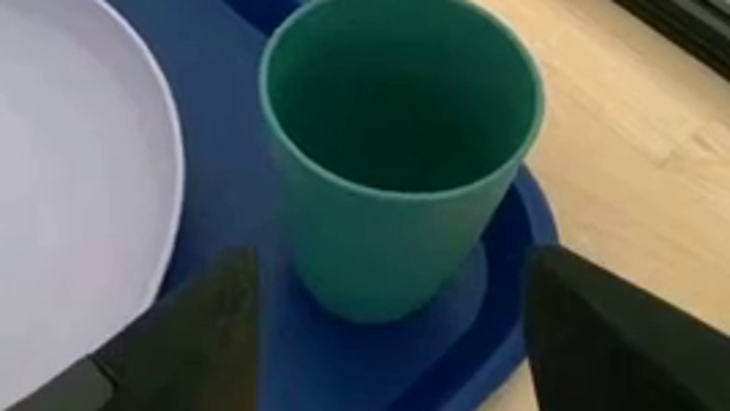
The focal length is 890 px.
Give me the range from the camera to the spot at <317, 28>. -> 26.0 centimetres
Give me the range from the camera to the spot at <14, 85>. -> 33.9 centimetres
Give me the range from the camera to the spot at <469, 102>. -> 27.5 centimetres
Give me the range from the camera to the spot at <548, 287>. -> 9.8 centimetres
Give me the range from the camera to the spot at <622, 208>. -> 34.8 centimetres
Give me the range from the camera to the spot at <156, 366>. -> 7.2 centimetres
